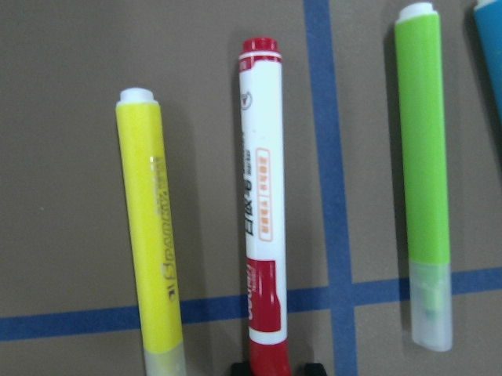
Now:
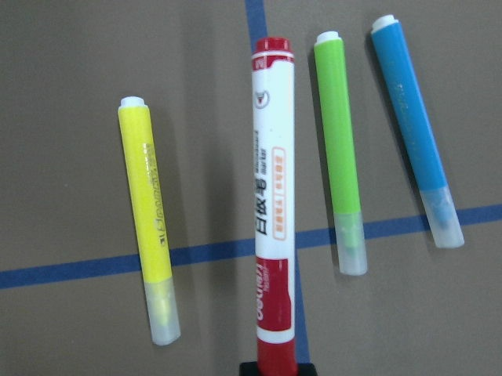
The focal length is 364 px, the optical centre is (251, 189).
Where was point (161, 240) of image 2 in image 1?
[170, 293]
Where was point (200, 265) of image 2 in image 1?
[220, 324]
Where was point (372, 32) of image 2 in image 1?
[476, 8]
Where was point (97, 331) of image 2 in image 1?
out of view
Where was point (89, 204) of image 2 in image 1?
[72, 236]
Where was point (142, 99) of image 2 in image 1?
[150, 93]
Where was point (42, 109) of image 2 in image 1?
[10, 101]
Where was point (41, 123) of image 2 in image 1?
[8, 121]
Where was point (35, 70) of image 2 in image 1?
[1, 47]
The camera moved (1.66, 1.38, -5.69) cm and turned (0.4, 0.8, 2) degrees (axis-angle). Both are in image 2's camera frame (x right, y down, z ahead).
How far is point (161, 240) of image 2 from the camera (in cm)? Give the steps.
Match in image 1: (170, 293)
Lens distortion: small
Corrected for the turn = (170, 293) rotated by (-0.4, -0.8, -2) degrees = (168, 299)
Parallax in y = 299 − 240 = 59 px
Pixels from centre = 299 − 189 = 110 px
Depth = (focal length × move down − pixels from centre × move ahead) ÷ parallax = (364 × 1.38 − 110 × (-5.69)) ÷ 59 = (502.32 − (-625.9)) ÷ 59 = 1128.22 ÷ 59 = 19.1 cm
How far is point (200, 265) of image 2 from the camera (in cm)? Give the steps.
Match in image 1: (220, 324)
Lens distortion: small
Corrected for the turn = (220, 324) rotated by (-0.4, -0.8, -2) degrees = (220, 328)
Parallax in y = 328 − 265 = 63 px
Pixels from centre = 328 − 189 = 139 px
Depth = (focal length × move down − pixels from centre × move ahead) ÷ parallax = (364 × 1.38 − 139 × (-5.69)) ÷ 63 = (502.32 − (-790.91)) ÷ 63 = 1293.23 ÷ 63 = 20.5 cm
